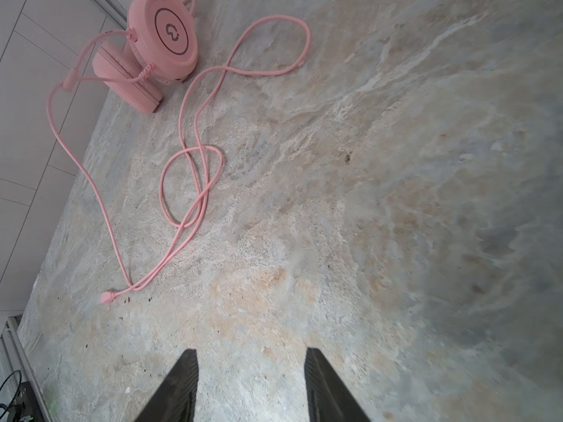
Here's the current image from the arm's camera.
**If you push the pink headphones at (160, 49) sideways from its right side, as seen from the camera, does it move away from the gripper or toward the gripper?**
Away from the gripper

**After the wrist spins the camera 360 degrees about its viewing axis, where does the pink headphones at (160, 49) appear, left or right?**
Left

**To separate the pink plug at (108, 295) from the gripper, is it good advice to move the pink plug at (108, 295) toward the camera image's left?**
Yes

